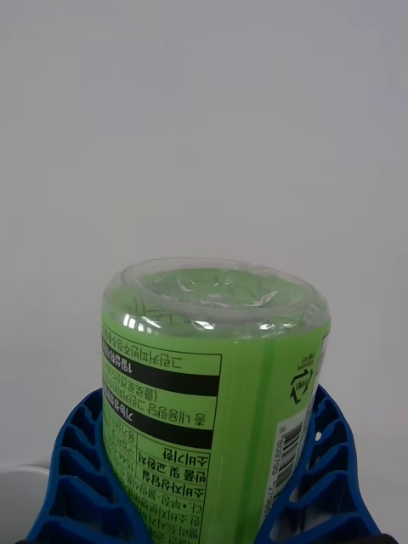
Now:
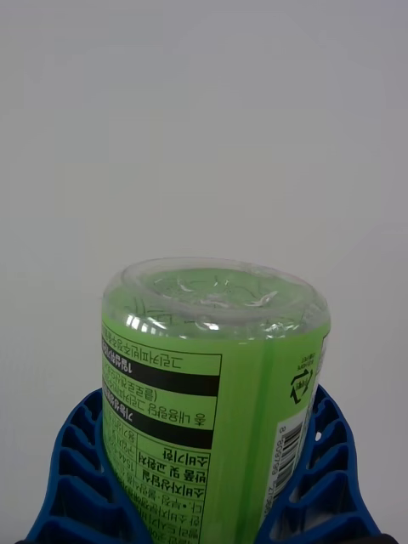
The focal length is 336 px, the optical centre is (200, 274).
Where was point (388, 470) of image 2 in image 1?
[363, 389]
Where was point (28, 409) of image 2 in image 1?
[91, 351]
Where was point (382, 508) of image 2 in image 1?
[364, 422]
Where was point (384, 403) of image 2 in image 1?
[352, 333]
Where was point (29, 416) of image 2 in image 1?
[92, 357]
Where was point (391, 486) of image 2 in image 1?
[368, 402]
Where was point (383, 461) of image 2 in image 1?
[359, 382]
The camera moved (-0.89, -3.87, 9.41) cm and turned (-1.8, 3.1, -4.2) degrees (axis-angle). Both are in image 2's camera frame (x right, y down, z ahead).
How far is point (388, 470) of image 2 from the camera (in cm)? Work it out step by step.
Same point in image 1: (363, 389)
Lens distortion: small
Without the rotation = (363, 389) rotated by (1.8, -3.1, 4.2) degrees = (331, 385)
Disparity in y = 385 - 470 = -85 px
Pixels from centre = 385 - 274 = 111 px
Depth = (focal length × move down - pixels from centre × move ahead) / disparity = (336 × (-3.87) - 111 × 9.41) / (-85) = (-1300.32 - 1044.51) / (-85) = -2344.83 / (-85) = 27.6 cm
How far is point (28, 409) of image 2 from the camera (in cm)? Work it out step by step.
Same point in image 1: (91, 351)
Lens distortion: small
Without the rotation = (91, 351) rotated by (1.8, -3.1, 4.2) degrees = (66, 332)
Disparity in y = 332 - 409 = -77 px
Pixels from centre = 332 - 274 = 58 px
Depth = (focal length × move down - pixels from centre × move ahead) / disparity = (336 × (-3.87) - 58 × 9.41) / (-77) = (-1300.32 - 545.78) / (-77) = -1846.1 / (-77) = 24.0 cm
